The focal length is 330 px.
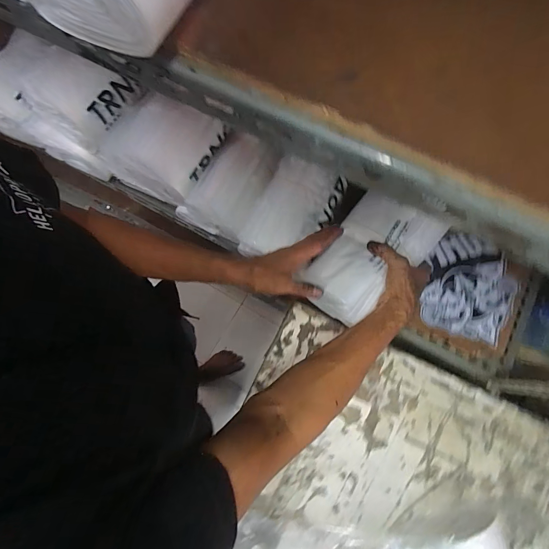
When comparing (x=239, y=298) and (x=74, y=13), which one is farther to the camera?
(x=239, y=298)

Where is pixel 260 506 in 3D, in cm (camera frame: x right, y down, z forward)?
(-2.3, 38.8, 55.4)

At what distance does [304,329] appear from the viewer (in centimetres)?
63.5

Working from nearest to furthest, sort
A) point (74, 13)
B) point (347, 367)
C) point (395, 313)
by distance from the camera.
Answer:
1. point (74, 13)
2. point (347, 367)
3. point (395, 313)

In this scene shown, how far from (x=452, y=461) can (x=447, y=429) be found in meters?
0.053

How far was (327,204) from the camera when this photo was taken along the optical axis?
1.882 feet

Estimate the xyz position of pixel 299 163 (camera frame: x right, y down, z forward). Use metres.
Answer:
(0.042, -0.186, 0.557)

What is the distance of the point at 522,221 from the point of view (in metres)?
0.232

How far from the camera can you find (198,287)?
143.8cm

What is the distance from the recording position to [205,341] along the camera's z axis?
139.0cm

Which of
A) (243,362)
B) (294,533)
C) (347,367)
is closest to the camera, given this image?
(347,367)

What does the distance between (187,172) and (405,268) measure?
369 millimetres

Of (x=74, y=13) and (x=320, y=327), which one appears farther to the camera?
(x=320, y=327)

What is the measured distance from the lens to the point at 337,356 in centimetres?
41.9

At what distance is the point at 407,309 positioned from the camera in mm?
463

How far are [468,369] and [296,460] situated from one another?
343 mm

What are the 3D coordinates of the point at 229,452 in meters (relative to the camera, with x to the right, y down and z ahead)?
(-0.041, 0.160, 0.297)

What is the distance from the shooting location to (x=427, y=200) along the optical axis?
0.864 ft

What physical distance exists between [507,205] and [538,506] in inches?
24.18

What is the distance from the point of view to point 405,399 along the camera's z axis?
1.968 feet

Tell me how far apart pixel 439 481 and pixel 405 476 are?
5.6 centimetres

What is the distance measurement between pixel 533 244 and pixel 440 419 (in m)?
0.458

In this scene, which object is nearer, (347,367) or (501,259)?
(347,367)
